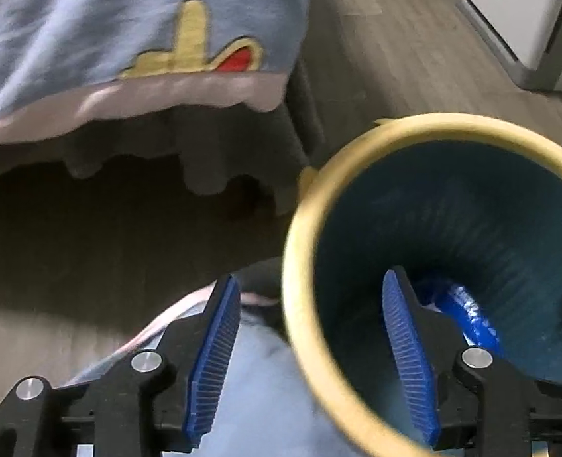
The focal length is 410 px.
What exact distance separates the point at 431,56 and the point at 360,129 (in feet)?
0.940

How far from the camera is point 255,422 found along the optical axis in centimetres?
20.5

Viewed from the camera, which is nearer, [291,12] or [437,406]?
[437,406]

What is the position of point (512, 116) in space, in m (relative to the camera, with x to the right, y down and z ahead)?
(0.435, -0.203, 0.657)

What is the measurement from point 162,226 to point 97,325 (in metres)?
0.166

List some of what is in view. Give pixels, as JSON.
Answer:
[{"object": "blue wrapper", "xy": [466, 318]}]

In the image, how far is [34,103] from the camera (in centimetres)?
23.8

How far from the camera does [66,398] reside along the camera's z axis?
7.4 centimetres

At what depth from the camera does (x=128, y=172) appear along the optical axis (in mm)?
607

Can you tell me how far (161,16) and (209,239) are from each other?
385 millimetres

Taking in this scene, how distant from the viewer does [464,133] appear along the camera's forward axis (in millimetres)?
282

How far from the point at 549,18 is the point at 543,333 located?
23.19 inches

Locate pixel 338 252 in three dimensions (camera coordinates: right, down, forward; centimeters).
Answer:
(4.0, 1.7, 28.8)

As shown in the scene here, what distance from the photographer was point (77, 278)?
0.519 meters

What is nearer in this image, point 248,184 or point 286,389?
point 286,389

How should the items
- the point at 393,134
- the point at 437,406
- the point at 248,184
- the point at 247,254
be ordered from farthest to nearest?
the point at 248,184, the point at 247,254, the point at 393,134, the point at 437,406

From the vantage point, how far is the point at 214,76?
0.631ft

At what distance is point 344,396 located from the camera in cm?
18.7
